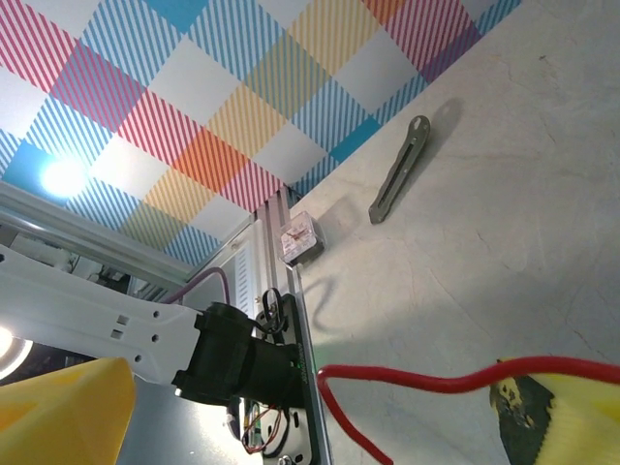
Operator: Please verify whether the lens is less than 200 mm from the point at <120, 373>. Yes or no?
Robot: Yes
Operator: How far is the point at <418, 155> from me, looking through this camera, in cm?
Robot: About 42.7 cm
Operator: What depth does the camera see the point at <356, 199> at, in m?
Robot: About 0.482 m
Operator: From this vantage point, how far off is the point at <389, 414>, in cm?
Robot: About 32.2 cm
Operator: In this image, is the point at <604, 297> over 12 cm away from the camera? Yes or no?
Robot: Yes
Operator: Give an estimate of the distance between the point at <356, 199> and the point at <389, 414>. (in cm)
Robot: About 25.4 cm
